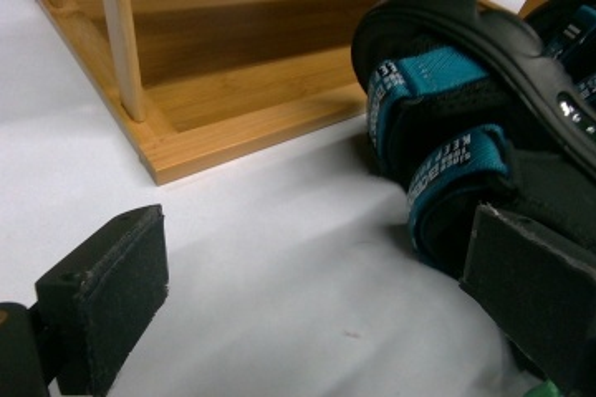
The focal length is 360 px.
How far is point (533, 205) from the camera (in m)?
0.110
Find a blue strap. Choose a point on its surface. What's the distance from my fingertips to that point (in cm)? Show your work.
Where the fingertips would meet: pixel (315, 222), depth: about 11.4 cm
Blue strap: pixel (469, 157), depth: about 11.2 cm
Ahead = object depth - fingertip depth = 11.2 - 11.4 = -0.2 cm
Right of the fingertips: about 4.8 cm
Down from the fingertips: about -2.0 cm
Distance = sqrt(ahead^2 + right^2 + down^2) = sqrt((-0.2)^2 + 4.8^2 + (-2.0)^2) = 5.2 cm
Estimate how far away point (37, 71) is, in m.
0.204
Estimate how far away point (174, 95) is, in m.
0.205
